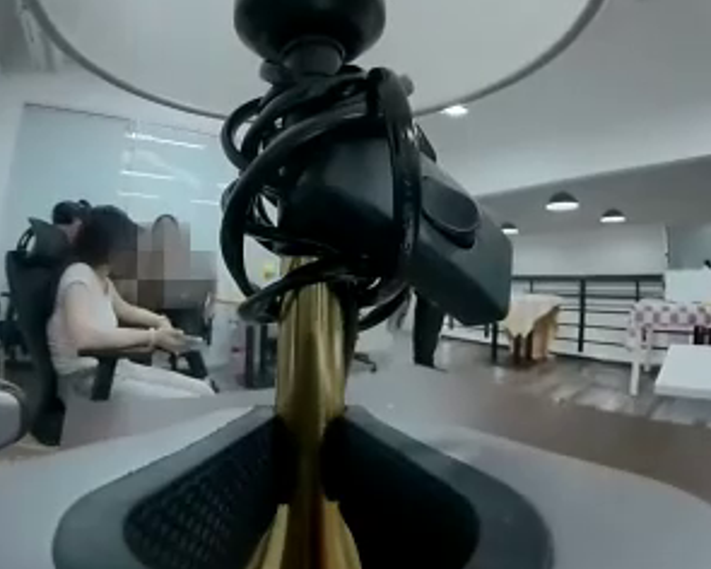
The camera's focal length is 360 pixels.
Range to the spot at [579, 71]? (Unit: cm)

368.7 centimeters, roughly.

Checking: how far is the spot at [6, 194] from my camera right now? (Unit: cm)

238.1 centimeters from the camera.

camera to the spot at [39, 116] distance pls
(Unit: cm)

Roughly 244.1 centimeters from the viewpoint.

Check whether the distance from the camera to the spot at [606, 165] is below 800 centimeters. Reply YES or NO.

YES

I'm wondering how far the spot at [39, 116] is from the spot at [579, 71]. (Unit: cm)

I'd say 605.7 centimeters.

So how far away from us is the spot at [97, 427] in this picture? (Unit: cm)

I'd say 52.3 centimeters.

